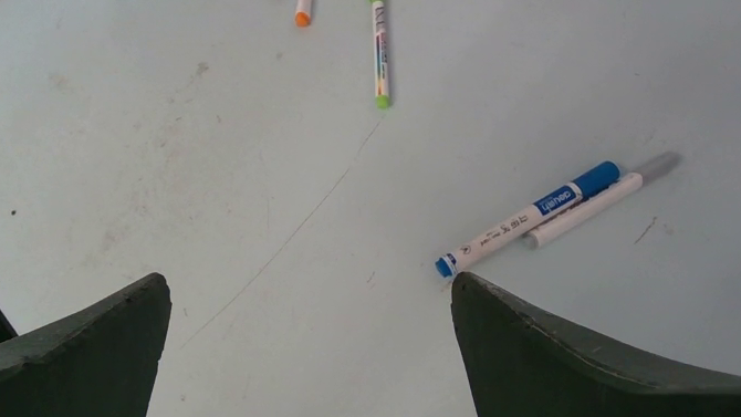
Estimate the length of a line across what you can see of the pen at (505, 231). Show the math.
True span ≈ 14.6 cm
Endpoints: (438, 271), (618, 167)
Span in pixels = √((618 − 438)² + (271 − 167)²) = 208 px
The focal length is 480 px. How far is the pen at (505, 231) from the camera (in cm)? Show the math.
Distance = focal length × true span ÷ span in pixels = 480 × 14.6 ÷ 208 = 33.7 cm
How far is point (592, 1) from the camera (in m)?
0.383
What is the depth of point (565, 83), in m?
0.367
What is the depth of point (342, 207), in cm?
36.9
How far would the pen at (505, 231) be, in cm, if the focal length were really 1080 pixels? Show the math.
Distance = focal length × true span ÷ span in pixels = 1080 × 14.6 ÷ 208 = 75.8 cm
